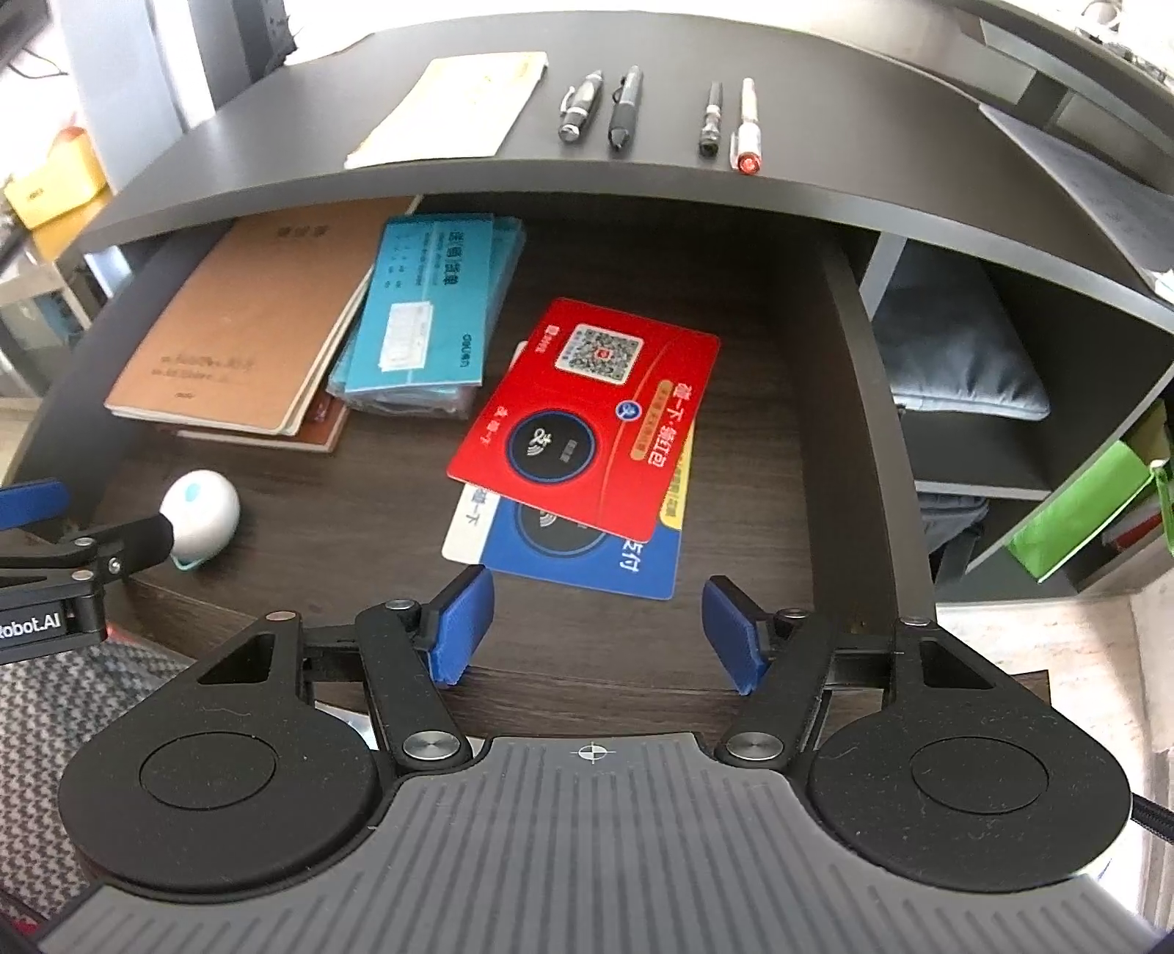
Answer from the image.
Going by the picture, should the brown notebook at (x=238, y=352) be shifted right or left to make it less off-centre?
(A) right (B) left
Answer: (A)
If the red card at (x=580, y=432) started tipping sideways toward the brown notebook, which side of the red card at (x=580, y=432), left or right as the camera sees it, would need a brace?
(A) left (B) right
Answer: (A)
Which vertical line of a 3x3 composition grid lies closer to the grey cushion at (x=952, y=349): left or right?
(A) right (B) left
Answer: (A)
